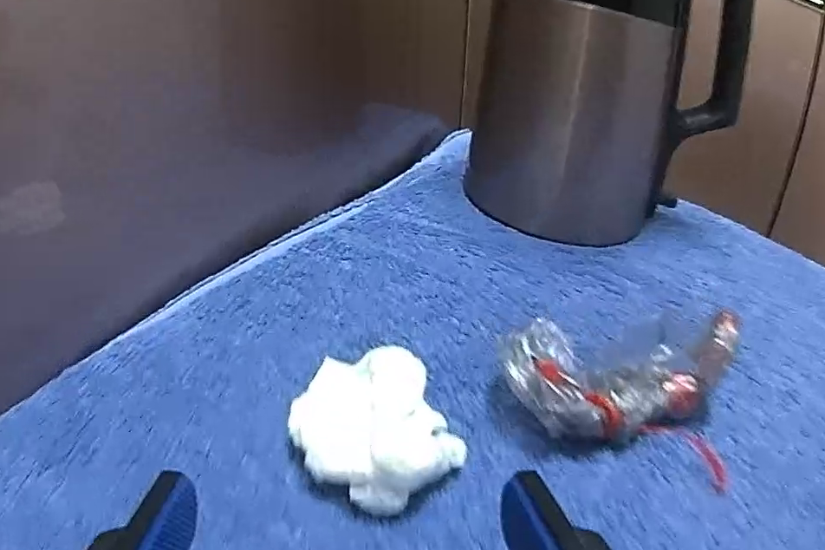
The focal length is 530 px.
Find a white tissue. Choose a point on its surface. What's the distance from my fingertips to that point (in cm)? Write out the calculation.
Where the fingertips would meet: pixel (348, 474), depth ~ 13.1 cm
White tissue: pixel (364, 423), depth ~ 18.9 cm
Forward = object depth - fingertip depth = 18.9 - 13.1 = 5.8 cm
Right of the fingertips ~ 0.5 cm
Down from the fingertips ~ -0.3 cm
Distance = sqrt(forward**2 + right**2 + down**2) = sqrt(5.8**2 + 0.5**2 + (-0.3)**2) = 5.8 cm
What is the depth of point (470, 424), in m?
0.220
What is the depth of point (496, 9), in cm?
29.5
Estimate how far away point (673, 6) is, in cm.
24.6
